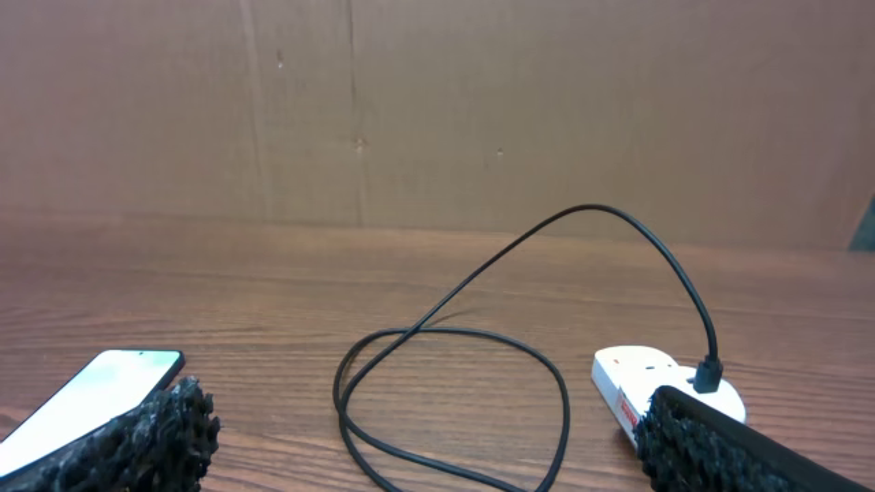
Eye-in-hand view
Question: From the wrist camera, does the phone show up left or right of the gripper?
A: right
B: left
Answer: B

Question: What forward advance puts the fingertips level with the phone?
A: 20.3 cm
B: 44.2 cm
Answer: A

